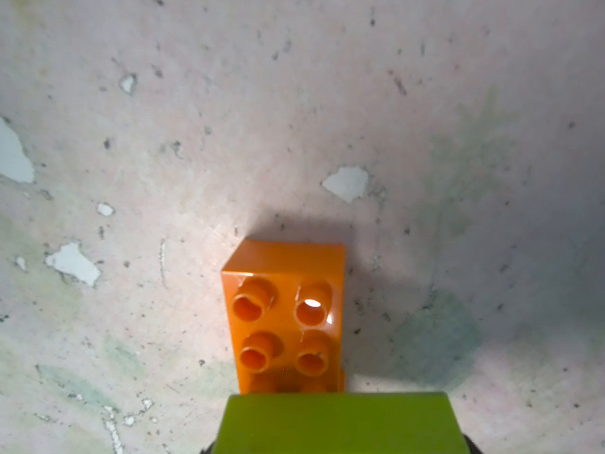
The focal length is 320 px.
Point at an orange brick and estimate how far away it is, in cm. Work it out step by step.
Pixel: (281, 279)
Edges: (228, 316), (341, 316)
Apparent span = 341 - 228 = 113 px
True span ≈ 3.0 cm
Distance from the camera = focal length · true span / apparent span = 320 · 3.0 / 113 = 8.5 cm
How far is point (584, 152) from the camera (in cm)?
8.3
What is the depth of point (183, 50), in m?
0.078
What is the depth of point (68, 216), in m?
0.100
